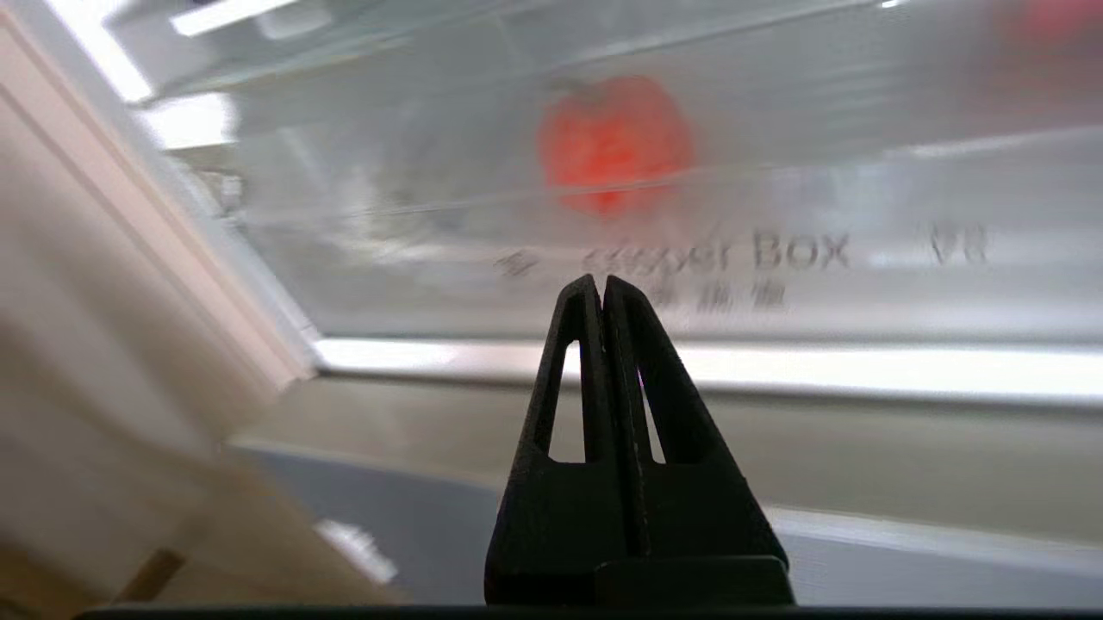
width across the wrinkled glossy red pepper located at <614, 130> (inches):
2.5
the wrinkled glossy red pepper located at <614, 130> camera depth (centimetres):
21.6
